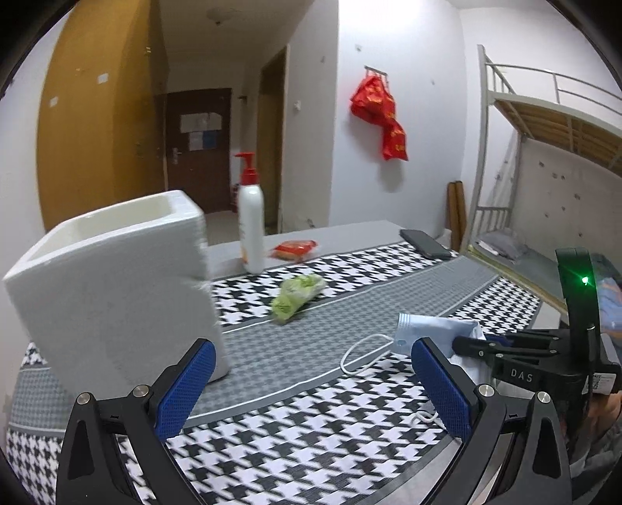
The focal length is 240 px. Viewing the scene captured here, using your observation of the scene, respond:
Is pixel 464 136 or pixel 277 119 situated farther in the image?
pixel 277 119

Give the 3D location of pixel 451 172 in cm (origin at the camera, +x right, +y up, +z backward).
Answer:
(134.5, 94.9, -190.6)

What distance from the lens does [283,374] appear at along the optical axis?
22.1cm

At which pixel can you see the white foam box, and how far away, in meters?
[113,279], 0.116 meters

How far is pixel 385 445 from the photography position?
0.152 meters

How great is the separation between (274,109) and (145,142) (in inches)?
58.15

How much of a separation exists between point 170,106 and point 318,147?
9.469 feet

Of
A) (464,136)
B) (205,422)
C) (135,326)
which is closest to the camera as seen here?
(135,326)

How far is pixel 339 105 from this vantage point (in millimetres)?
1178

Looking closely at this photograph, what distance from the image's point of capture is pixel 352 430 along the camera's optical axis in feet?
0.552

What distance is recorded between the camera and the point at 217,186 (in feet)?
11.217

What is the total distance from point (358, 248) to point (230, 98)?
147.70 inches

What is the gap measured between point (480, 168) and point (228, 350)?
1.518m

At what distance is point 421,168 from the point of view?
1697 mm

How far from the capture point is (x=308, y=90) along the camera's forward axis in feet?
4.499

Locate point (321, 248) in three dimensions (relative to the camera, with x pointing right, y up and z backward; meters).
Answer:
(0.018, 0.045, -0.501)

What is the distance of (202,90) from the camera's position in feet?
8.422

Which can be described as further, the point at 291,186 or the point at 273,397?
the point at 291,186
